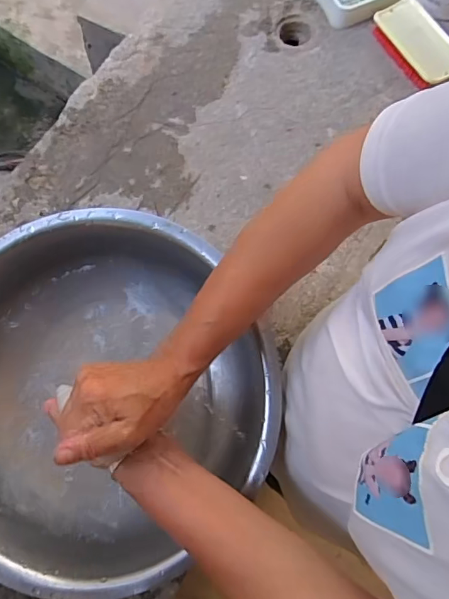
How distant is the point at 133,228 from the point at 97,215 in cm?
3.9

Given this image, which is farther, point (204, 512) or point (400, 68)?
point (400, 68)

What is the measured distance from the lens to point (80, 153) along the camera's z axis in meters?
0.619

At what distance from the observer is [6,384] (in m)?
0.503

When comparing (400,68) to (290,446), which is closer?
(290,446)

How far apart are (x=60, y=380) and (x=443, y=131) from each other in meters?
0.438

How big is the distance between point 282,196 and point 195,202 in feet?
0.838

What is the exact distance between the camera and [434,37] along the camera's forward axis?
25.41 inches

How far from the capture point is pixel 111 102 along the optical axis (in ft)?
2.088

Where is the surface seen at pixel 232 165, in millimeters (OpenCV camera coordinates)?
(8, -182, 616)

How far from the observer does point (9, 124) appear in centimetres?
157.1

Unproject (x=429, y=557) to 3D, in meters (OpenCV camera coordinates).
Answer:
(0.094, 0.120, 0.217)

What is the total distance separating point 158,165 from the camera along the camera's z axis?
2.019 ft

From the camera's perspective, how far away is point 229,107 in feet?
2.100

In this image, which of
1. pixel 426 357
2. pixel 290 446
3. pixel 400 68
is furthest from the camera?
pixel 400 68

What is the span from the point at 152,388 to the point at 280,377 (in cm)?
14.7

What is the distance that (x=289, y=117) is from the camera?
637mm

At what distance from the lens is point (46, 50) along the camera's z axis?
1.420 meters

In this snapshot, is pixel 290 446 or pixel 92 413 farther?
pixel 290 446

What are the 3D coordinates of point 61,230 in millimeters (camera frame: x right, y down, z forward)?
(-174, -74, 471)

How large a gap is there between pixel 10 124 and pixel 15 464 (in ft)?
4.773

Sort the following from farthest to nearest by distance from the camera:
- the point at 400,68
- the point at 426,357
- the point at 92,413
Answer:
the point at 400,68 → the point at 92,413 → the point at 426,357

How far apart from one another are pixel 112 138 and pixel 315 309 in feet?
1.183
